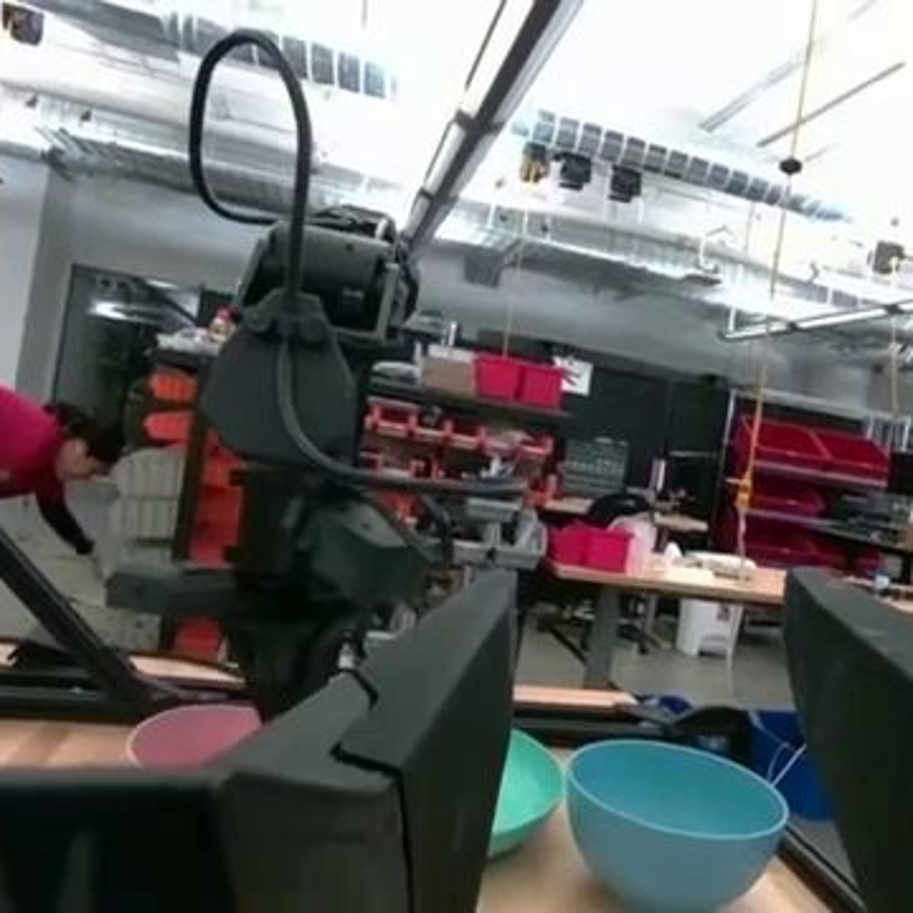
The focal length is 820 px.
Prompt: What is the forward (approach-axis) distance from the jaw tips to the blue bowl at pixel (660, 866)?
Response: About 27.7 cm.

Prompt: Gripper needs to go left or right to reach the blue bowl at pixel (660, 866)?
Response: Right.

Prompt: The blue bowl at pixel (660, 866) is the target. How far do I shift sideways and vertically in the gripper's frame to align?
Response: 4.6 cm right, 34.4 cm down.

